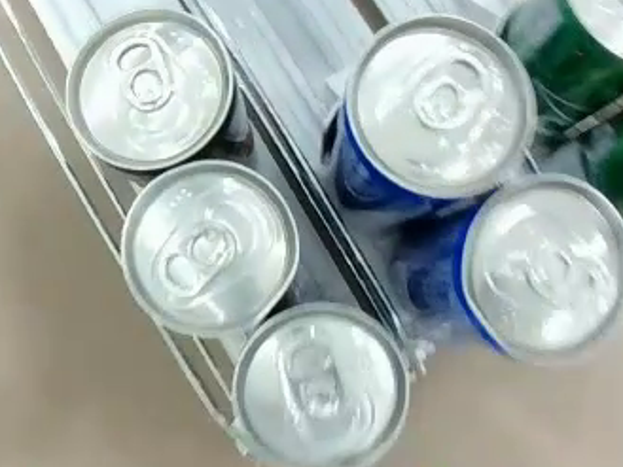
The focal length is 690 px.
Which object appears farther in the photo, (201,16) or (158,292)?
(201,16)

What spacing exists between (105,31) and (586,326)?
16.7cm

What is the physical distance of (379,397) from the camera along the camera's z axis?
19.6cm

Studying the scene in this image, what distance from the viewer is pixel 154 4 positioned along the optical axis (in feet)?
1.05

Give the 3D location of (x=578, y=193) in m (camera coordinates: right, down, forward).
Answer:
(0.075, -0.012, 0.181)

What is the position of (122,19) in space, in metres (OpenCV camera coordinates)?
(-0.057, -0.067, 0.199)

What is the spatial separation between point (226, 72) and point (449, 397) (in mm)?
197

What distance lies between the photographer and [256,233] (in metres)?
0.20

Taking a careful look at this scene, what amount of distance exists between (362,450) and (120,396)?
0.534 feet

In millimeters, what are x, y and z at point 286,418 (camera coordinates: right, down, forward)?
(-7, 54, 195)

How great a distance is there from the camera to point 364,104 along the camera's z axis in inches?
7.24

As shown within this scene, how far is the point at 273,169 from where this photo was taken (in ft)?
1.04

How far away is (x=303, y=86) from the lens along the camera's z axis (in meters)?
0.32

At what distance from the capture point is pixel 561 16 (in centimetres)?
19.4

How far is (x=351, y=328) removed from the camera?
19.5 centimetres

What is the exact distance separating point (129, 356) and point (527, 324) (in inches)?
8.02

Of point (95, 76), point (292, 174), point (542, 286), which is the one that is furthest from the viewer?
point (292, 174)

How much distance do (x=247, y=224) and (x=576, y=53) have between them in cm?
11.6

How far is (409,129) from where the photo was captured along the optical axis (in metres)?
0.18

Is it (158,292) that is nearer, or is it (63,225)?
(158,292)

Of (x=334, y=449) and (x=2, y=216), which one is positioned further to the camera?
(x=2, y=216)

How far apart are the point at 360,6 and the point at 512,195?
18.1 cm

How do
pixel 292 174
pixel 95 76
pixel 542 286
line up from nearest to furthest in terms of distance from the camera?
pixel 542 286
pixel 95 76
pixel 292 174
